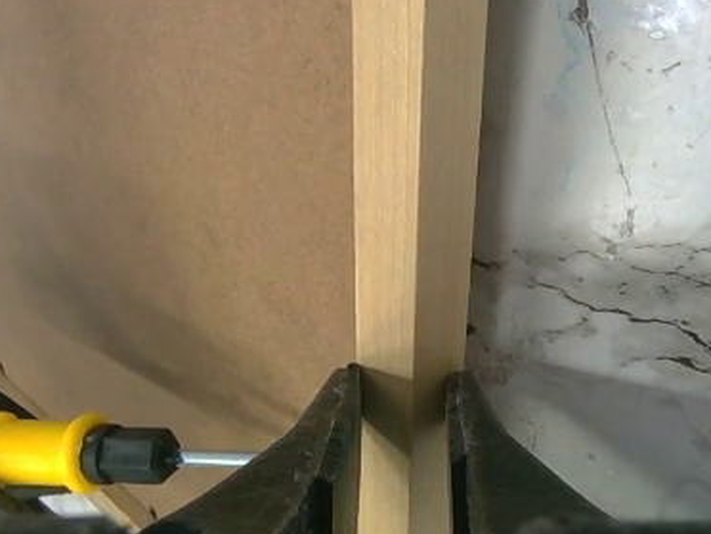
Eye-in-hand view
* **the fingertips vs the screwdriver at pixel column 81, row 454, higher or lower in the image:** higher
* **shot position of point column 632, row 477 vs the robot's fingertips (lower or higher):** lower
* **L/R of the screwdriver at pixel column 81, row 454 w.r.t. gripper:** left
